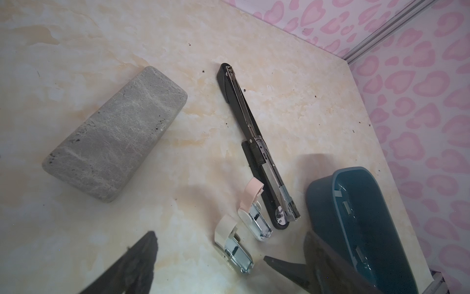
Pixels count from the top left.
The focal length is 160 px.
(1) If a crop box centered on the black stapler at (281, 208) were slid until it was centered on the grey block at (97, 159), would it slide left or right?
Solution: left
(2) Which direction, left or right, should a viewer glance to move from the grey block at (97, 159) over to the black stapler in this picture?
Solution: right
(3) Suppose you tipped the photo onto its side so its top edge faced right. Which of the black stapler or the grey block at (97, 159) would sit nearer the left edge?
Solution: the black stapler
